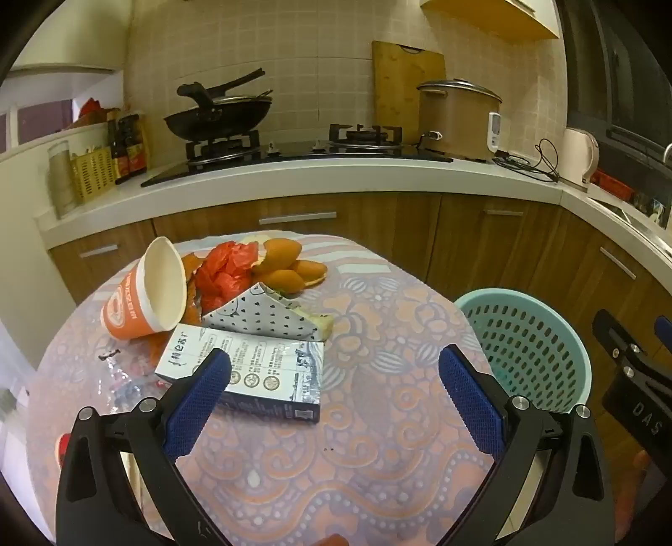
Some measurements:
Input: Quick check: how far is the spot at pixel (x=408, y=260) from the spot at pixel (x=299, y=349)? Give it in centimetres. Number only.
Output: 44.2
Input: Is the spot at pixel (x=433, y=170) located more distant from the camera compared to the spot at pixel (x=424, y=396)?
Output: Yes.
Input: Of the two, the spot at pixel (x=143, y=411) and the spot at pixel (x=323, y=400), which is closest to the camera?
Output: spot at pixel (x=143, y=411)
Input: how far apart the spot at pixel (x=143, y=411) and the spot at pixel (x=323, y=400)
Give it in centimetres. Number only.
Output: 15.9
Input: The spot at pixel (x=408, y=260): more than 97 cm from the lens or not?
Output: No.
